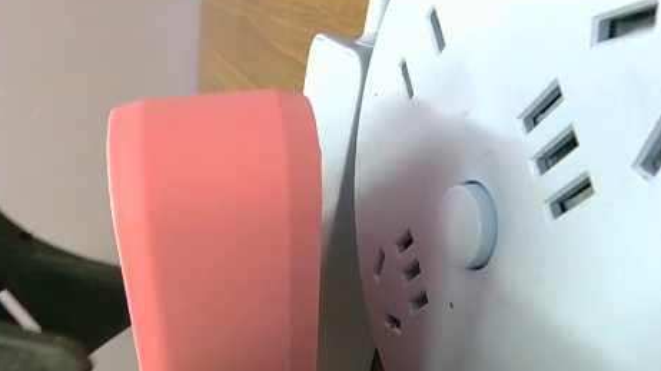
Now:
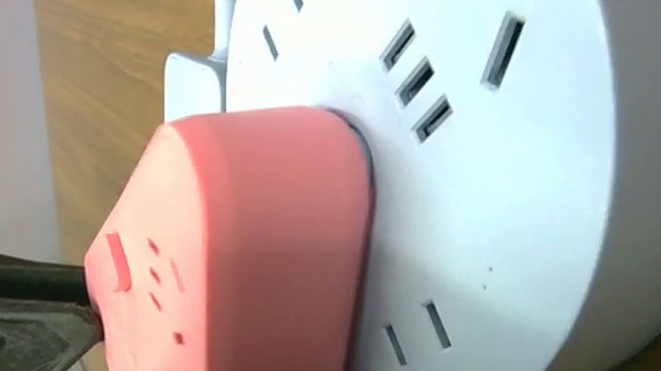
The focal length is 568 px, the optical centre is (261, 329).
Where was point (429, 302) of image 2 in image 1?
moved
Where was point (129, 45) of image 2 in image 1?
[285, 20]
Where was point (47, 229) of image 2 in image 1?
hidden
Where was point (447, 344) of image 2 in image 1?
moved
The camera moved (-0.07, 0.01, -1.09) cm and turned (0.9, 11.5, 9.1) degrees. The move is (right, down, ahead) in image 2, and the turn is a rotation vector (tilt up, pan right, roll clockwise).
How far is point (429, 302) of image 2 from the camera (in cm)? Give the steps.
Match in image 1: it moved, so can't triangulate
Depth ≈ 9.2 cm
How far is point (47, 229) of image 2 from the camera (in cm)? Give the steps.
Match in image 1: hidden, so can't triangulate
Depth ≈ 66.6 cm
